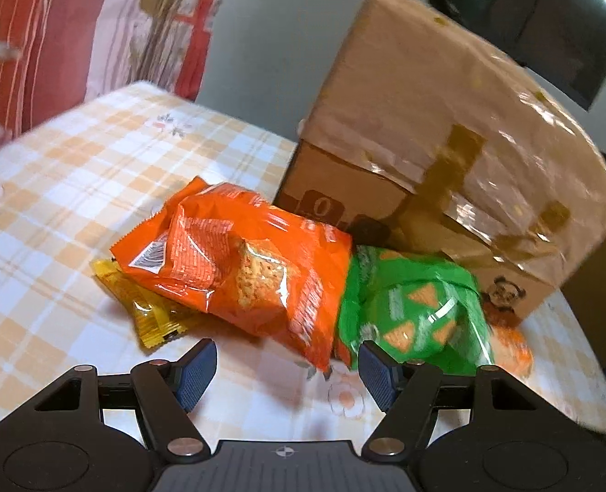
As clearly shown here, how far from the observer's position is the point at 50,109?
0.33 metres

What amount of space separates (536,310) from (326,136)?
425 mm

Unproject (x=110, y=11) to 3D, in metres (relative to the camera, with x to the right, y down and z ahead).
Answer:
(-0.260, -0.335, 0.336)

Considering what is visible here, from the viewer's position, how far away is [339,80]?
0.723ft

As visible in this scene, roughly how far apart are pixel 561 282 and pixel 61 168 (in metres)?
0.49

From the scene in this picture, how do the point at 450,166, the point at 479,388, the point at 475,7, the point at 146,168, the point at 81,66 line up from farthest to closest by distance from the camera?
the point at 475,7 → the point at 81,66 → the point at 146,168 → the point at 450,166 → the point at 479,388

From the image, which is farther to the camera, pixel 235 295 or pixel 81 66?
pixel 81 66

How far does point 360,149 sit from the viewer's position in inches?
9.70

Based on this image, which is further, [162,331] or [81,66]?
[81,66]

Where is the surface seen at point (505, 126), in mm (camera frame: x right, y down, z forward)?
(150, -90, 210)

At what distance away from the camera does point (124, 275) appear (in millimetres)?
189

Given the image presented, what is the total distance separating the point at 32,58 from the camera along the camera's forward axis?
25.0cm

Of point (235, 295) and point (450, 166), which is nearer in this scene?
point (235, 295)

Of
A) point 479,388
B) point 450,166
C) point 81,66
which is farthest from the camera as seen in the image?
point 81,66

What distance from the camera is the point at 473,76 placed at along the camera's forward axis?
196 millimetres

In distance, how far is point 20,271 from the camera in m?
0.16

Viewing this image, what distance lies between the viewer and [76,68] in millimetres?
341

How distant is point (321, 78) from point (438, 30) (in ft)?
4.17

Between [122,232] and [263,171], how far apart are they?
19.1 centimetres

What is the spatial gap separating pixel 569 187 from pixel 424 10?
0.597ft

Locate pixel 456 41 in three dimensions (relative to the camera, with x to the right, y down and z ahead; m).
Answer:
(0.106, -0.141, 0.186)

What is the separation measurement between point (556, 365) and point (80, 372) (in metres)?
0.49

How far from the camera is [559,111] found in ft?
0.62
